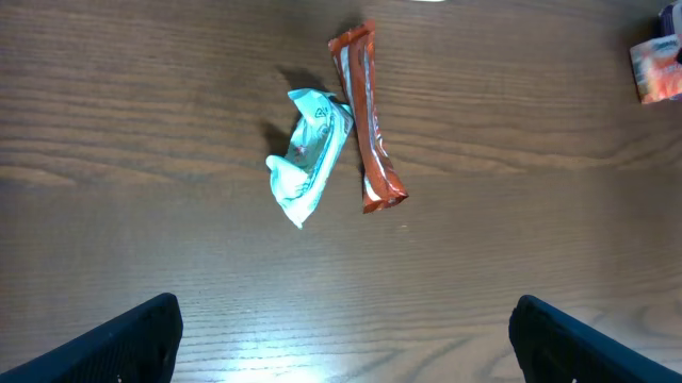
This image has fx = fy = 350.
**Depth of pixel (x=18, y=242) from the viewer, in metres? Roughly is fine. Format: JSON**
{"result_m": 0.27}

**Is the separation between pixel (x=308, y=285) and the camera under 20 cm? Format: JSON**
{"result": false}

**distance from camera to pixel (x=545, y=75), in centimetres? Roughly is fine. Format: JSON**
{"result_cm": 41}

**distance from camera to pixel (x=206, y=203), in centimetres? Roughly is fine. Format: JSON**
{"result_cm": 31}

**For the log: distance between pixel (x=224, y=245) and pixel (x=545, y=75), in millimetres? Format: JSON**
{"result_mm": 410}

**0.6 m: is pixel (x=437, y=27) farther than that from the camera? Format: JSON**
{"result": false}

